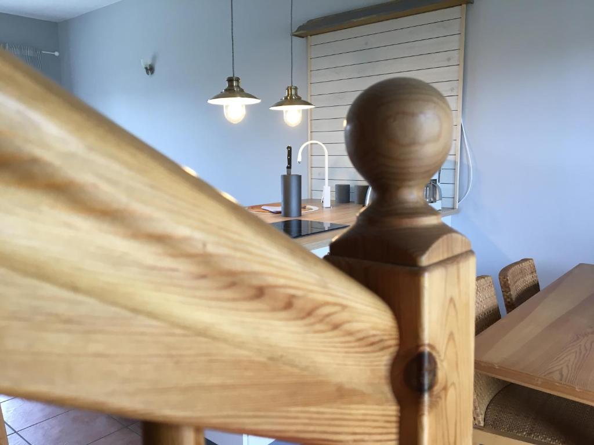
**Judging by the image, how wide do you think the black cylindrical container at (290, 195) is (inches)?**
Approximately 4.1 in

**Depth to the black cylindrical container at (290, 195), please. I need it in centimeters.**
Approximately 350.2 cm

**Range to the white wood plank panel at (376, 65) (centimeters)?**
Approximately 413.2 cm

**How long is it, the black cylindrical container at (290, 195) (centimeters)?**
Approximately 21.5 cm

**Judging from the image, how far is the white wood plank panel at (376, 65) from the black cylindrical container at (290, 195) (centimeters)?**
Approximately 114.2 cm

